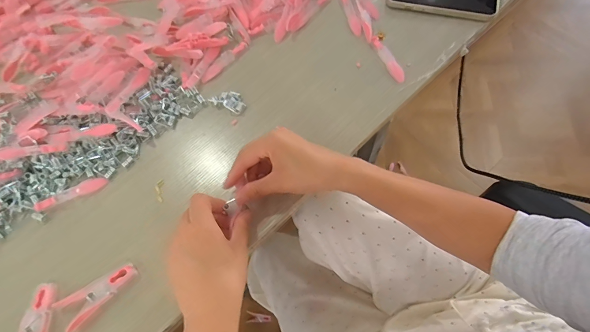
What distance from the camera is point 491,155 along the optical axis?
119.4 cm

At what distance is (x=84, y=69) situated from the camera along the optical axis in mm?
428

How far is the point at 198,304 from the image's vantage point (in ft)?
0.837

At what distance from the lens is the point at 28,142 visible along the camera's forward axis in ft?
1.241

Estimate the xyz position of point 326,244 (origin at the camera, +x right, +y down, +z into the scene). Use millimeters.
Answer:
(43, 103, 411)

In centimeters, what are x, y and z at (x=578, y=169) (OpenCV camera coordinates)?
(110.8, 1.2, 119.3)

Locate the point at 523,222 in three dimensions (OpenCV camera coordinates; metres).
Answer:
(0.221, 0.055, 0.295)

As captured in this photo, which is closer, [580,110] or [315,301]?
[315,301]

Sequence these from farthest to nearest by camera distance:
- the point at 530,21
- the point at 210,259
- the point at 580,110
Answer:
the point at 530,21, the point at 580,110, the point at 210,259

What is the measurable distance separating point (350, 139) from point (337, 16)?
189 mm

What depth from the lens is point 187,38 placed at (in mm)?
424

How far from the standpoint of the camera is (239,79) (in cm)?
42.0

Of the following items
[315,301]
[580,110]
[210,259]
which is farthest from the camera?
[580,110]

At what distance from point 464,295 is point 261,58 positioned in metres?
0.417

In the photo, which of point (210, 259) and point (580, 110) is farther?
point (580, 110)

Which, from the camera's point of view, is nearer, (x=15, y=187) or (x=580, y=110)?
(x=15, y=187)

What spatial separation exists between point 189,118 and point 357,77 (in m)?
0.218

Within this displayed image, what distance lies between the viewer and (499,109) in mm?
1225

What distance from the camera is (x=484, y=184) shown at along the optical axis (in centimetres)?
109.7

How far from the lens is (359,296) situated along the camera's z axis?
50.7 centimetres

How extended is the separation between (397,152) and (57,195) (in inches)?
41.23

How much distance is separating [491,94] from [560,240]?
3.942 feet

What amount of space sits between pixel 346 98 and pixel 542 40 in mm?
1436
